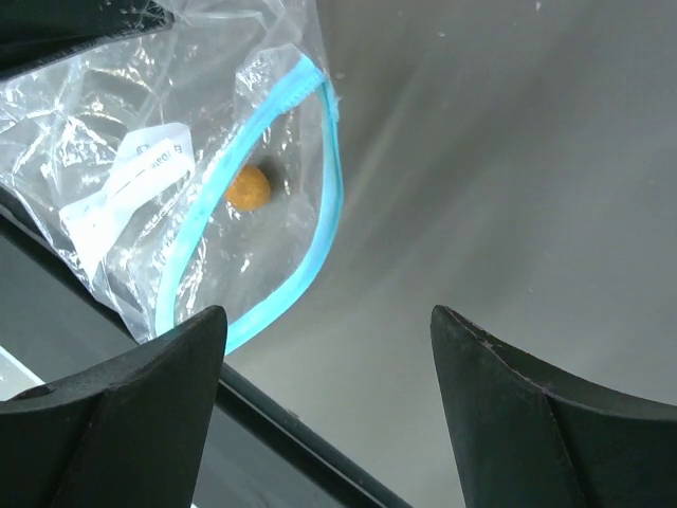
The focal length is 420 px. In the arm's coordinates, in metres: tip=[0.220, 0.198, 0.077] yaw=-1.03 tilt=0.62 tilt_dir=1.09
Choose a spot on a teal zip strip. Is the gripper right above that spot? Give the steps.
Teal zip strip: at (328, 221)
Spot straight below the gripper: (376, 253)
Error right in the image ~ -0.022 m
Error up in the image ~ 0.016 m
Image right, in the arm's axes = (cos(yaw), sin(yaw)) = (cos(-1.03), sin(-1.03)) = (0.515, -0.857)
Image up, in the arm's axes = (-sin(yaw), cos(yaw)) = (0.857, 0.515)
Move = error right * image right + error up * image up = -0.022 * (0.515, -0.857) + 0.016 * (0.857, 0.515) = (0.002, 0.027) m
Goal = tip + move = (0.220, 0.198) + (0.002, 0.027) = (0.222, 0.225) m
Distance to move = sqrt(0.002**2 + 0.027**2) = 0.027 m
Lined up (within 0.02 m)? 0.027 >= 0.02, so no
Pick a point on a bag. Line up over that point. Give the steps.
Bag: at (128, 138)
Spot straight below the gripper: (376, 253)
Error right in the image ~ -0.151 m
Error up in the image ~ 0.050 m
Image right, in the arm's axes = (cos(yaw), sin(yaw)) = (cos(-1.03), sin(-1.03)) = (0.515, -0.857)
Image up, in the arm's axes = (-sin(yaw), cos(yaw)) = (0.857, 0.515)
Move = error right * image right + error up * image up = -0.151 * (0.515, -0.857) + 0.050 * (0.857, 0.515) = (-0.035, 0.155) m
Goal = tip + move = (0.220, 0.198) + (-0.035, 0.155) = (0.185, 0.353) m
Distance to move = sqrt((-0.035)**2 + 0.155**2) = 0.159 m
Lined up already (within 0.02 m)? 0.159 >= 0.02, so no
